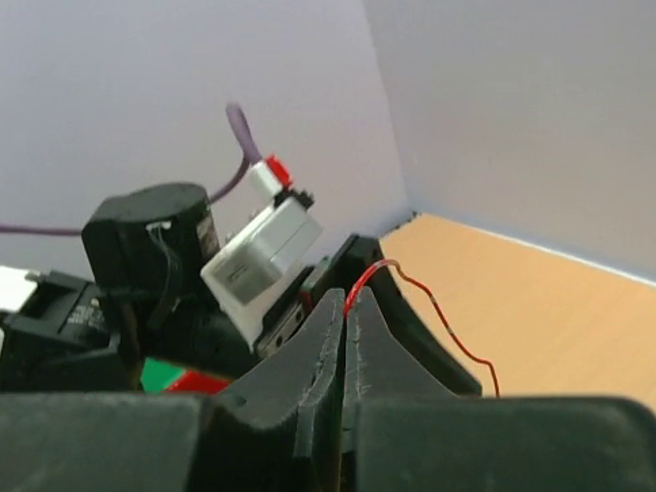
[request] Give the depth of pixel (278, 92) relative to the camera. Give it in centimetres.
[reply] Approx. 81.8 cm
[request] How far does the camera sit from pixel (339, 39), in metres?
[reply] Approx. 0.850 m
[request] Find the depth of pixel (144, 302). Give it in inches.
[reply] Approx. 13.2 in
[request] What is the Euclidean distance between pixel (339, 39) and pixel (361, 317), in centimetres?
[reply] Approx. 81.0 cm
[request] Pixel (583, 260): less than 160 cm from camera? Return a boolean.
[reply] True
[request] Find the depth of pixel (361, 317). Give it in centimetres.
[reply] Approx. 11.8 cm
